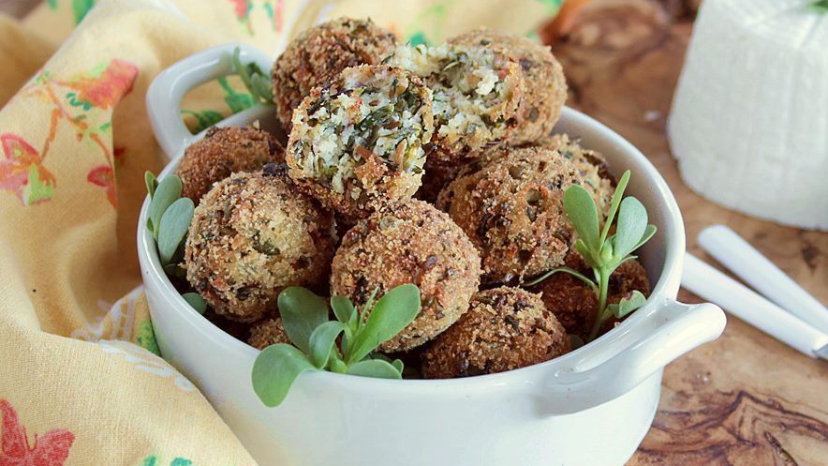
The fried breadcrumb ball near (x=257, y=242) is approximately 38 millimeters in width.
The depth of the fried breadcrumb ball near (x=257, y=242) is 448 millimeters.
